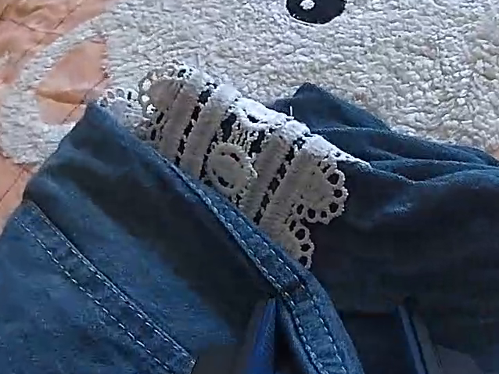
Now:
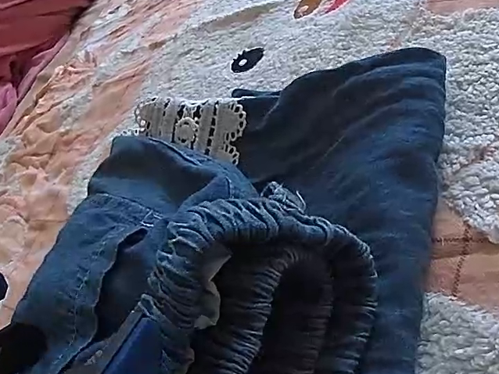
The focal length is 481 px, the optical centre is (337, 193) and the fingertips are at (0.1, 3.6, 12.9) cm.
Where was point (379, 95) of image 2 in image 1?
out of view
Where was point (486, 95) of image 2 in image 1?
out of view
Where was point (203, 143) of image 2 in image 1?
[255, 201]
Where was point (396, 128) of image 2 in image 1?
out of view
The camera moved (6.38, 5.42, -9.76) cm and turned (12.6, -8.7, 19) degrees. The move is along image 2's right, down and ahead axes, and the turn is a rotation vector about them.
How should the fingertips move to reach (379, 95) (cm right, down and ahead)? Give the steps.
Same point in image 1: out of view, so can't triangulate
Depth ≈ 18.7 cm
Right of the camera = (x − centre x) × depth ÷ focal length = (379 − 337) × 18.7 ÷ 481 = 1.6 cm
Down from the camera = (y − centre y) × depth ÷ focal length = (95 − 193) × 18.7 ÷ 481 = -3.8 cm
Offset = (right, down, depth) − fingertips = (1.6, -3.8, 18.7) − (0.1, 3.6, 12.9) = (1.5, -7.4, 5.8) cm
Between the fingers? no
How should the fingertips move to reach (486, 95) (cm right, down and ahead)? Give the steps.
Same point in image 1: out of view, so can't triangulate
Depth ≈ 20.0 cm
Right of the camera ≈ 6.5 cm
Down from the camera ≈ -4.2 cm
Offset = (right, down, depth) − fingertips = (6.5, -4.2, 20.0) − (0.1, 3.6, 12.9) = (6.4, -7.8, 7.1) cm
Between the fingers? no
